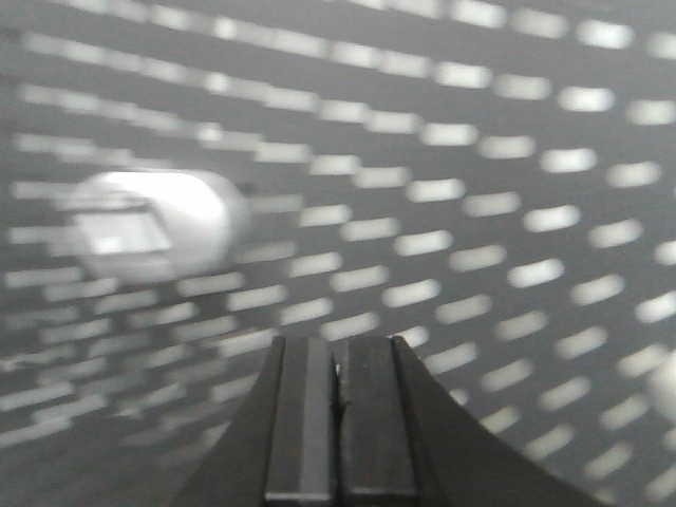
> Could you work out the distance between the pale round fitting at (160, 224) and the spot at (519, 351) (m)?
0.116 m.
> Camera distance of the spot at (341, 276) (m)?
0.167 m.
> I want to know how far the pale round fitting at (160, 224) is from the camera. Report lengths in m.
0.166 m.
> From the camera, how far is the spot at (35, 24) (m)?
0.183 m.
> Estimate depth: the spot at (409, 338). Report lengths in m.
0.165 m.
